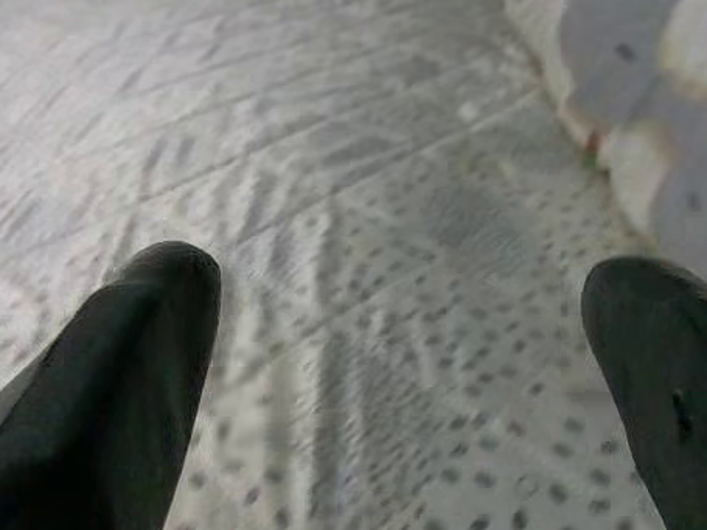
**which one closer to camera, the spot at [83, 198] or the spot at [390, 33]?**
spot at [83, 198]

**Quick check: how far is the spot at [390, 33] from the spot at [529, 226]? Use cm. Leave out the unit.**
42.2

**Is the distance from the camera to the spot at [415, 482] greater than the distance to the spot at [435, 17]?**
no

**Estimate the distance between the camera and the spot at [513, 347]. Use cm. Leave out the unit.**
33.1

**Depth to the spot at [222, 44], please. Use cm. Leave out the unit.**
75.0

